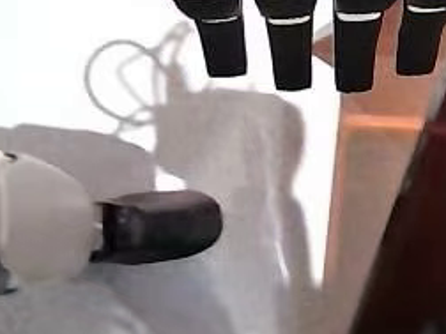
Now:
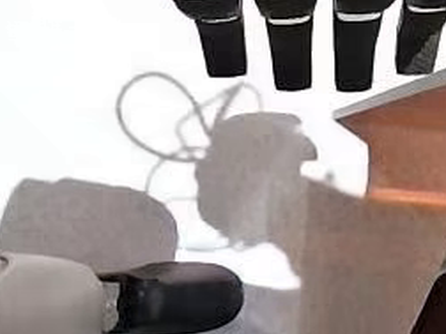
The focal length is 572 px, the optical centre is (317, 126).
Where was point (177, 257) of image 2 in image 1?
[154, 187]
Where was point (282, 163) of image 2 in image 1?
[256, 96]
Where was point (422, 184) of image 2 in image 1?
[393, 110]
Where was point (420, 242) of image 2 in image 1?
[391, 166]
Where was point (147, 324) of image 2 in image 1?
[130, 250]
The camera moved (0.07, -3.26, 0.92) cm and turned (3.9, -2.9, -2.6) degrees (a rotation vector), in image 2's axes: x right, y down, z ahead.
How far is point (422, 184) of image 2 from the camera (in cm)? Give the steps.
Same point in image 1: (393, 110)
Lens distortion: small
Corrected for the turn = (393, 110) rotated by (-3.9, 2.9, 2.6) degrees = (423, 153)
Disparity in y = 153 − 184 = -31 px
Pixels from centre = 153 − 126 = 27 px
Depth = (focal length × move down − pixels from centre × move ahead) ÷ disparity = (572 × (-3.26) − 27 × 0.92) ÷ (-31) = (-1864.72 − 24.84) ÷ (-31) = -1889.56 ÷ (-31) = 61.0 cm
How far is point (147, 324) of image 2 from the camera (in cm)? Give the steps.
Same point in image 1: (130, 250)
Lens distortion: small
Corrected for the turn = (130, 250) rotated by (-3.9, 2.9, 2.6) degrees = (152, 281)
Disparity in y = 281 − 324 = -43 px
Pixels from centre = 281 − 126 = 155 px
Depth = (focal length × move down − pixels from centre × move ahead) ÷ disparity = (572 × (-3.26) − 155 × 0.92) ÷ (-43) = (-1864.72 − 142.6) ÷ (-43) = -2007.32 ÷ (-43) = 46.7 cm
